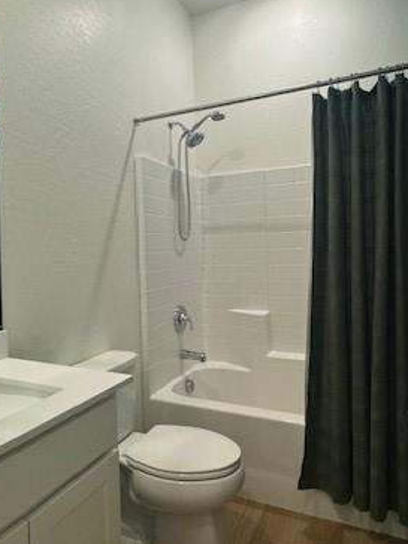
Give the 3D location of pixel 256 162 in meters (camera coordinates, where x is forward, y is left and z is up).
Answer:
(2.66, -0.34, 0.74)

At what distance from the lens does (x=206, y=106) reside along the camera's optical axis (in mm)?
2080

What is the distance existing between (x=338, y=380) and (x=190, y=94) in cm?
205

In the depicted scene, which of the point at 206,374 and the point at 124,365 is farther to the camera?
the point at 206,374

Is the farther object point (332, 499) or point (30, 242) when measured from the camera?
point (332, 499)

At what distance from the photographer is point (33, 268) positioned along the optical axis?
1.47 m

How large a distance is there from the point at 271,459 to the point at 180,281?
1098mm

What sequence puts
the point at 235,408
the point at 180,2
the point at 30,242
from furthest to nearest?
the point at 180,2
the point at 235,408
the point at 30,242

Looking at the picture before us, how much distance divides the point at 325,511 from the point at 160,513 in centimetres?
78

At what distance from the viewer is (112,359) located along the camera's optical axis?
5.73 feet

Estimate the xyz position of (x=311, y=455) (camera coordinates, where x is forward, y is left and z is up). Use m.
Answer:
(1.89, -0.48, -0.82)

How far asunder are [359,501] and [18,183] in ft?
6.20

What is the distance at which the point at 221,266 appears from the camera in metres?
2.76

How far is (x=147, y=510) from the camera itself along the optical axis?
1709 mm

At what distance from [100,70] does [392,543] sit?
2.40 metres

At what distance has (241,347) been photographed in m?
2.68

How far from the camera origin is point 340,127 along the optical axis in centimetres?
184

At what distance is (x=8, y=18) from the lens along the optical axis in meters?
1.36

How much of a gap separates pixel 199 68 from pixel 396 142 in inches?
63.7

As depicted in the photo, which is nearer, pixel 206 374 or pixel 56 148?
pixel 56 148

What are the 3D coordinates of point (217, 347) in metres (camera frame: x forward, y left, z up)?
(2.76, -0.09, -0.50)

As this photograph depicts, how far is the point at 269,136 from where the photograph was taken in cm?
262

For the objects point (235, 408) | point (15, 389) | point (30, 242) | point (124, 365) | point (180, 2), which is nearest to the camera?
point (15, 389)
